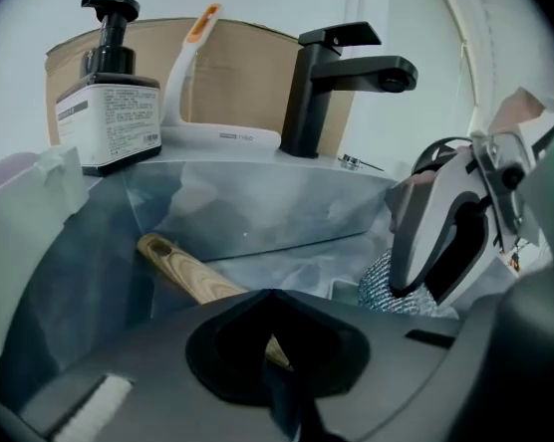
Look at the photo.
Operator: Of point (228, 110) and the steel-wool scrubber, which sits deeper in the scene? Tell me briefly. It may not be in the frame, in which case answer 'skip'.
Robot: Point (228, 110), I'd say.
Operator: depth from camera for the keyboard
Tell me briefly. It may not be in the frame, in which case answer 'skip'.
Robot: skip
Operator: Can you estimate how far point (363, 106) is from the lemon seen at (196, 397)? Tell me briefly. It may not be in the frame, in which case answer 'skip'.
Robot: skip
